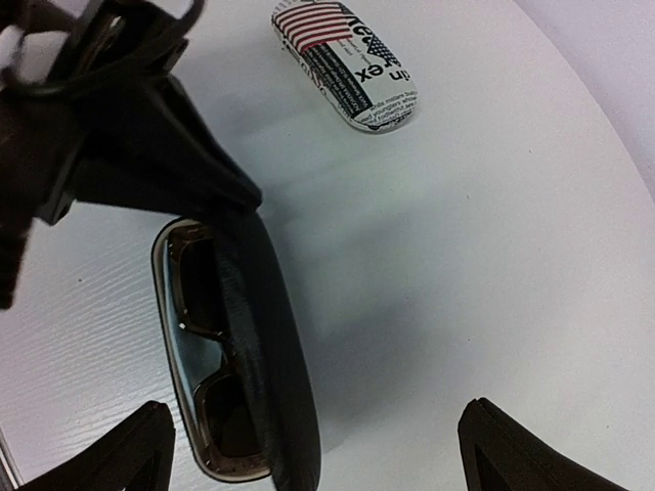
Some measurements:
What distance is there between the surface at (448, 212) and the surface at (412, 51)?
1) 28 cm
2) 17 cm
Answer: 2
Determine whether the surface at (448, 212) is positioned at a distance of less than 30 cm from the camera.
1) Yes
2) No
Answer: 1
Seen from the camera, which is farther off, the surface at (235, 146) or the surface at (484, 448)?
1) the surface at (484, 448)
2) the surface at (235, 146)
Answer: 2
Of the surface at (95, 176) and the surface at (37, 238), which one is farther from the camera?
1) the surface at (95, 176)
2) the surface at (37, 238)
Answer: 2
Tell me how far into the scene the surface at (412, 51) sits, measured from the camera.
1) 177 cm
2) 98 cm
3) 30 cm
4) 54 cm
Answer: 3
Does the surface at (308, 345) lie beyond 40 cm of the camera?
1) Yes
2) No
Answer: 2
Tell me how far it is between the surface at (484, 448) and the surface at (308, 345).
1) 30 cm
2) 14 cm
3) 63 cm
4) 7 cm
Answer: 2
